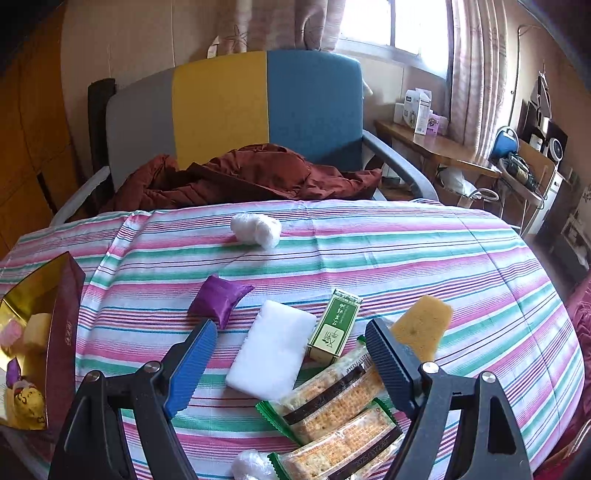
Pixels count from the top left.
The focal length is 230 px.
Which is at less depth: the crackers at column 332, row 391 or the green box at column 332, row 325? crackers
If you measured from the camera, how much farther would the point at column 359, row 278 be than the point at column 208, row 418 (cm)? 12
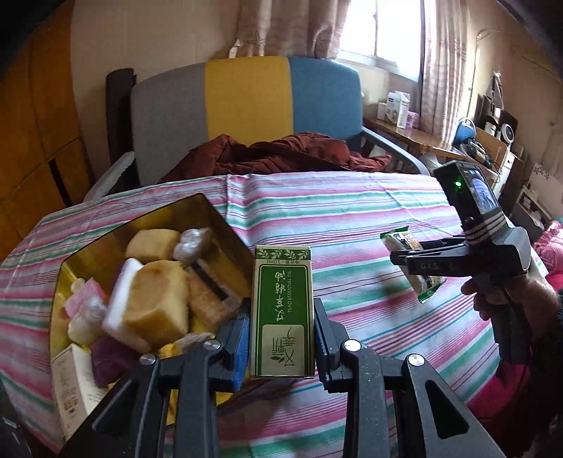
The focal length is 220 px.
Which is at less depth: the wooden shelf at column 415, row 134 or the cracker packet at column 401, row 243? cracker packet
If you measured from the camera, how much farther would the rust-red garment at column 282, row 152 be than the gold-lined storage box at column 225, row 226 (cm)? 30
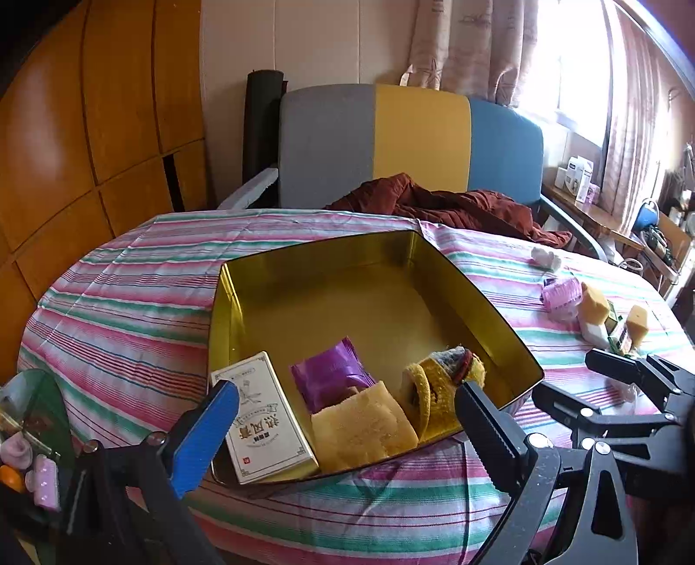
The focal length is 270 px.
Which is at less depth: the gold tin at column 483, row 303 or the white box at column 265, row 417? white box
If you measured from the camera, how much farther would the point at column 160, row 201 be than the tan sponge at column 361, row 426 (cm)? 69
